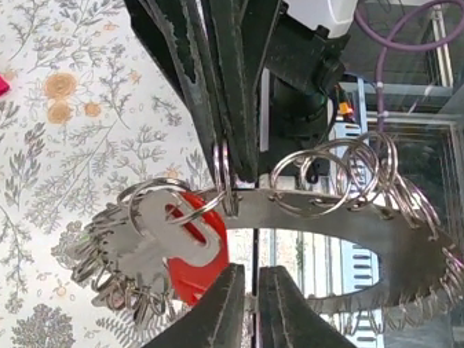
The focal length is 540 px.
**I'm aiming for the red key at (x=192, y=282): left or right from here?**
left

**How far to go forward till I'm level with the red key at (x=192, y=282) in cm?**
0.6

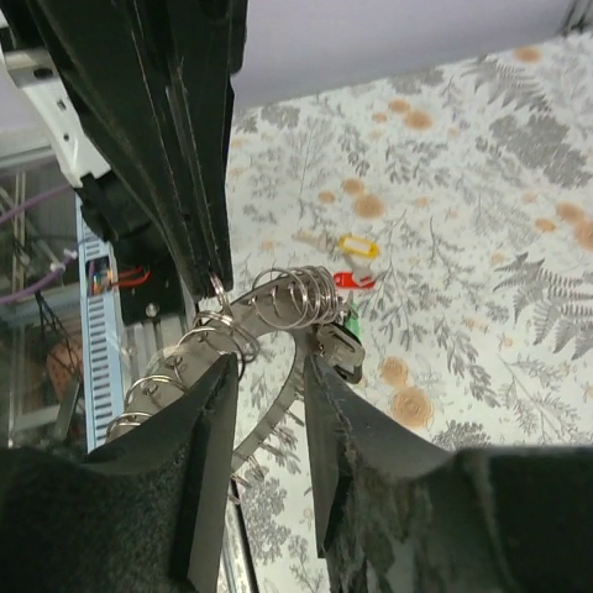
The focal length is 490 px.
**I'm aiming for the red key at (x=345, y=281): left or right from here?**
right

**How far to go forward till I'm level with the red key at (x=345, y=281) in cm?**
29.1

